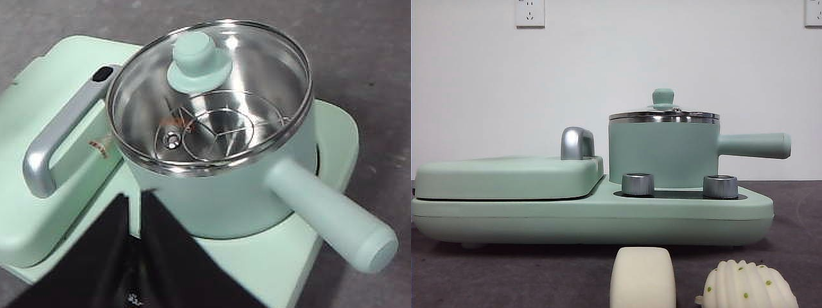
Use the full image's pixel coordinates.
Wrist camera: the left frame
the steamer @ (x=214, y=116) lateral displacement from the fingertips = 0.062 m to the right
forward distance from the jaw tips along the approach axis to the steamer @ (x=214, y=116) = 0.250 m
